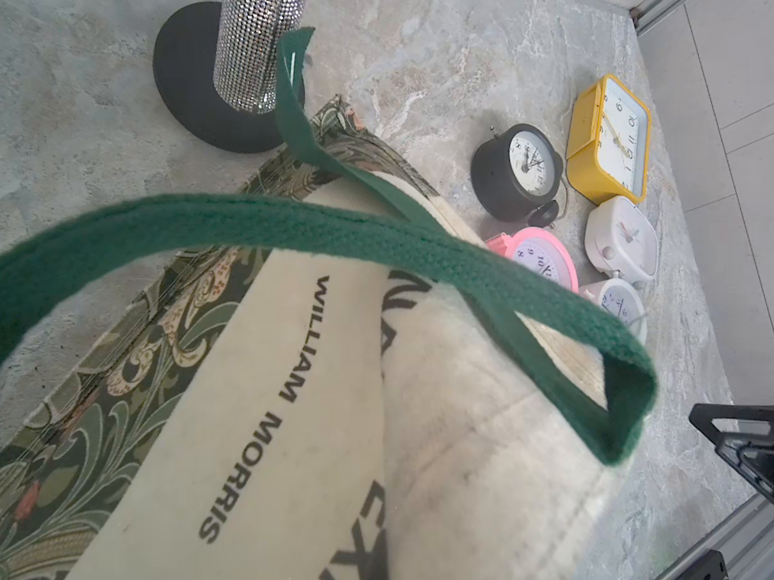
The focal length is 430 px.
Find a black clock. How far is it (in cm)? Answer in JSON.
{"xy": [517, 162], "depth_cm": 45.0}
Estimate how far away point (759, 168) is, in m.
0.612
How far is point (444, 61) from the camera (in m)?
0.464
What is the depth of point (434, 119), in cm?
44.1
